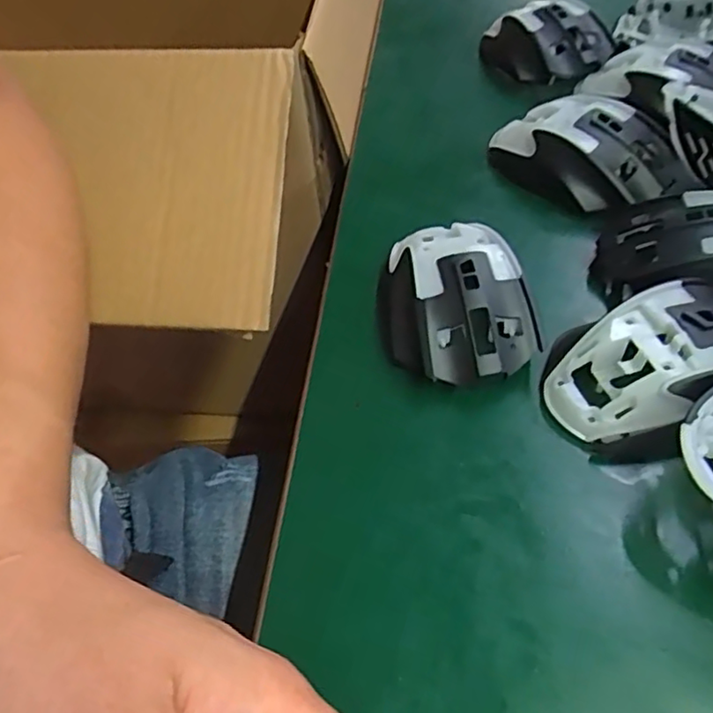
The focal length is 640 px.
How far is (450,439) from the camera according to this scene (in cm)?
29.3

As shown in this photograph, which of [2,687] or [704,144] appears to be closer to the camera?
[2,687]

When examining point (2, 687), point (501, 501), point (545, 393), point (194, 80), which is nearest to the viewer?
point (2, 687)

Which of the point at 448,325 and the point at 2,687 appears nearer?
the point at 2,687

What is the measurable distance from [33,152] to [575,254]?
0.282 metres

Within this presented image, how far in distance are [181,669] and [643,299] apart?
246mm

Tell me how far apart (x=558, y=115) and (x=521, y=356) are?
17.9cm

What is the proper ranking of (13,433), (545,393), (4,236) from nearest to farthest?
(13,433)
(4,236)
(545,393)

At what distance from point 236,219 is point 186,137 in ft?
0.225

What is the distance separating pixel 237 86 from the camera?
39.2cm

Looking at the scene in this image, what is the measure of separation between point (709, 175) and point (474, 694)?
29.8 cm

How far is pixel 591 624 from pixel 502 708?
0.157 feet

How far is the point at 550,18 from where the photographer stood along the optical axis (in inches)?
18.24

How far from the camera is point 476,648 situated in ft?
0.770

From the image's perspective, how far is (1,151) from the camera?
0.895ft

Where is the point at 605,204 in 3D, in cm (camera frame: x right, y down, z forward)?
(14.6, -8.8, 37.8)

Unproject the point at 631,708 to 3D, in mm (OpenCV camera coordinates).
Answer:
(98, 125, 222)

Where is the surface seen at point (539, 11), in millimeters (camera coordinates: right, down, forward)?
(131, -246, 468)

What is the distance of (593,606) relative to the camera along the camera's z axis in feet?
0.795

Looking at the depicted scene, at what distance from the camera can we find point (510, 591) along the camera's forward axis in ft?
0.810

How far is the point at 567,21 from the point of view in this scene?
458mm

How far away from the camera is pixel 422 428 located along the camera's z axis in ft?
0.980

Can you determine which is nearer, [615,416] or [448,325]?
[615,416]
